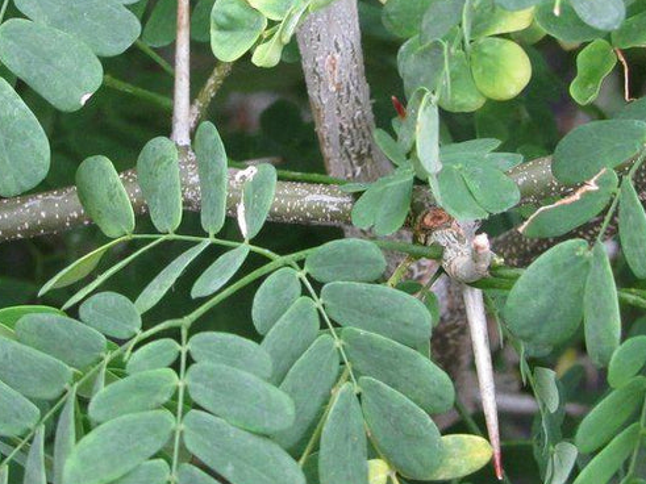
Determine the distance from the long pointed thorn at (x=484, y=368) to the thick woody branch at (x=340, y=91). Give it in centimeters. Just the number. 5.7
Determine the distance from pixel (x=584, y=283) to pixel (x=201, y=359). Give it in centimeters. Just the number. 5.8
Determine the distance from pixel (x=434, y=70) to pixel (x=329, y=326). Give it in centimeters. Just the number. 4.3
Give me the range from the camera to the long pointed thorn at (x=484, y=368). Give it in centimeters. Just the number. 27.7
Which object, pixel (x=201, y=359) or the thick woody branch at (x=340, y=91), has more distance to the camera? thick woody branch at (x=340, y=91)
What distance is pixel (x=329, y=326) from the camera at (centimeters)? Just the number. 26.2
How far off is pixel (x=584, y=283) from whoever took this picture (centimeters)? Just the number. 26.2
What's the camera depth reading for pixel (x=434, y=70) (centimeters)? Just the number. 27.4
